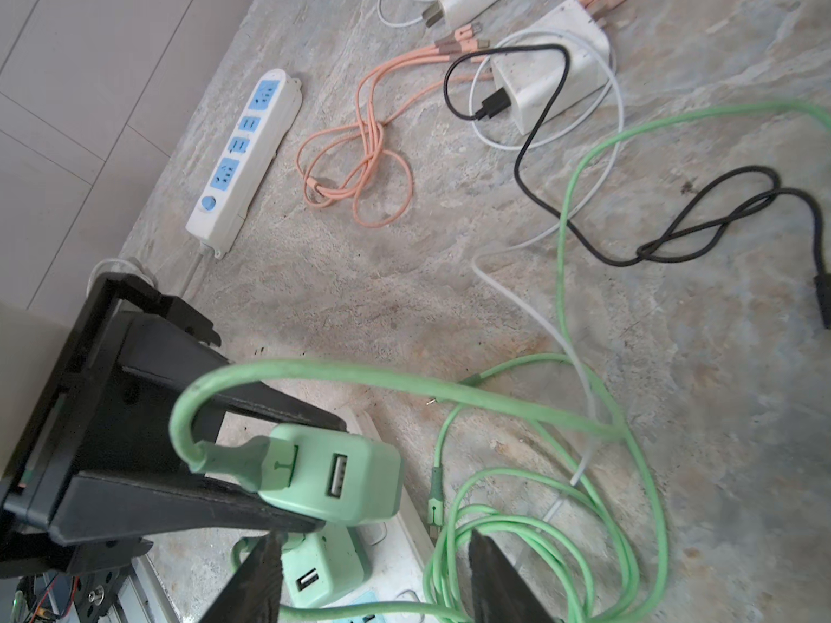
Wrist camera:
the move, not forward, that aims the claw at the white power strip at 271,109?
a) 4.0 in left, 5.0 in down
b) 4.0 in left, 5.0 in up
c) 4.0 in right, 5.0 in down
d) 4.0 in right, 5.0 in up
Answer:
b
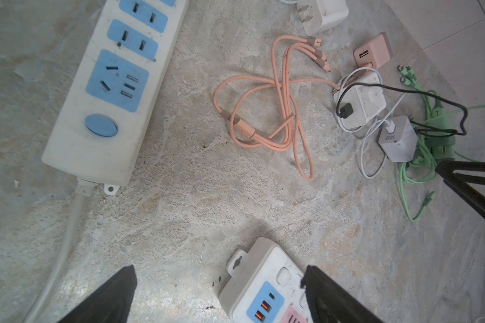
the move, not forward, that aims the claw at the white charger block at 321,13?
a) 5.1 in left, 5.9 in up
b) 5.1 in left, 5.9 in down
c) 5.1 in right, 5.9 in up
d) 5.1 in right, 5.9 in down
Answer:
c
